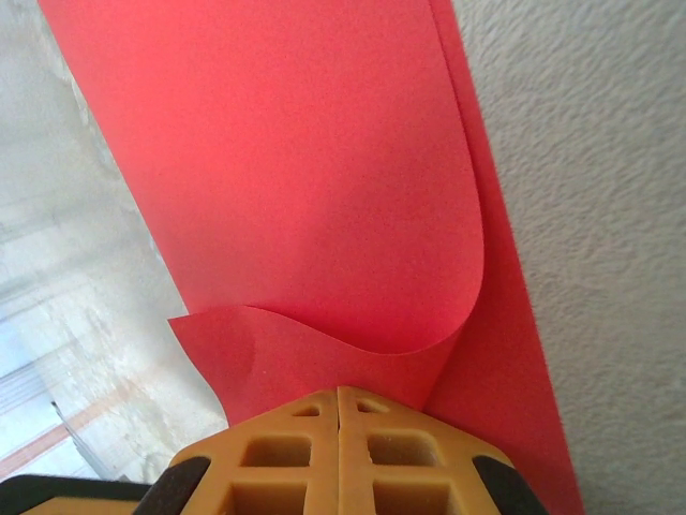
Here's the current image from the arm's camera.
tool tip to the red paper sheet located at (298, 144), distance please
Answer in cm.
Something like 5.8 centimeters.
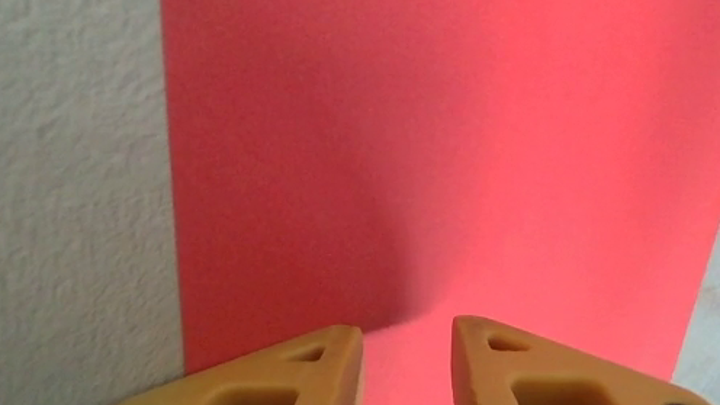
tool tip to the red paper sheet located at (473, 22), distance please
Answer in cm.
Something like 5.3 centimeters.
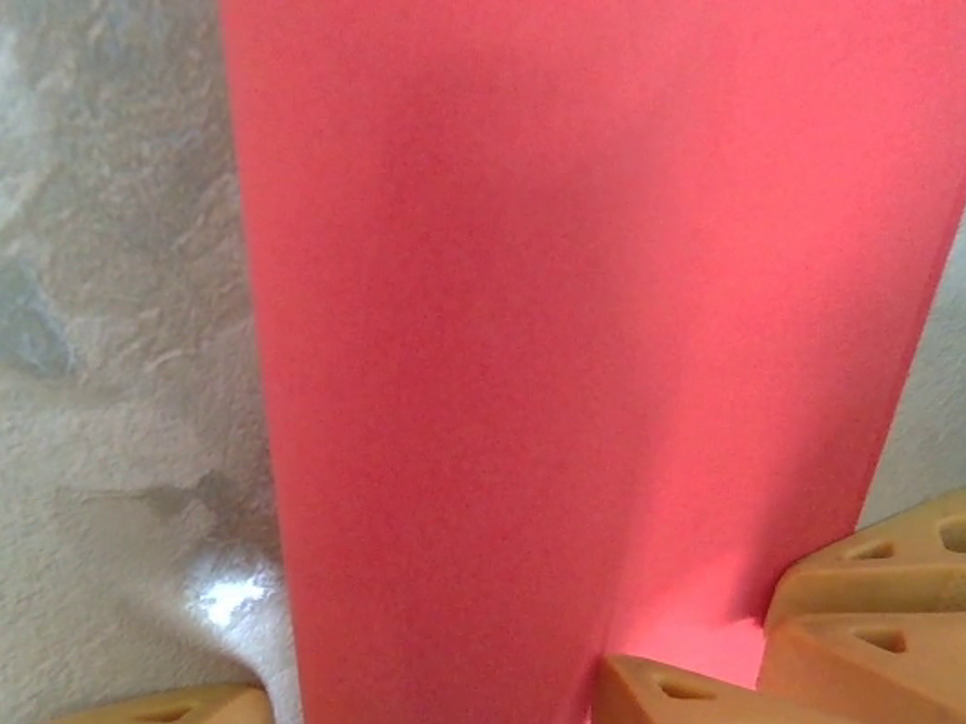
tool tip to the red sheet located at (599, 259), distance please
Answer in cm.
Something like 5.9 centimeters.
